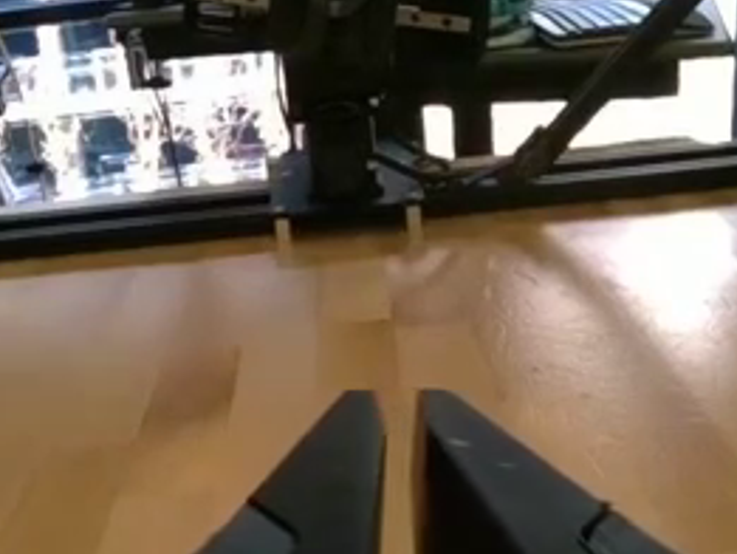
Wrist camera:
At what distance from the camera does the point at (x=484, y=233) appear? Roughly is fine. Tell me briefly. Looks like 72 centimeters.
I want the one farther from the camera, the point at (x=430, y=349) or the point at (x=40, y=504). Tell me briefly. I think the point at (x=430, y=349).
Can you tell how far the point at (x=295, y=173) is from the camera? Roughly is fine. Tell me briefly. Approximately 81 centimeters.
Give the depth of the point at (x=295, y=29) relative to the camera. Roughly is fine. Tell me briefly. I'd estimate 55 centimeters.
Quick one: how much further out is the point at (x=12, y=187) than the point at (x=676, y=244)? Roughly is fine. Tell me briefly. 213 centimeters behind.
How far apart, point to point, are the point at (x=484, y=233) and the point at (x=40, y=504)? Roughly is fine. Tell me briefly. Somewhere around 41 centimeters.
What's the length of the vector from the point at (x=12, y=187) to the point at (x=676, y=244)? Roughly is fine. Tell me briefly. Just about 253 centimeters.
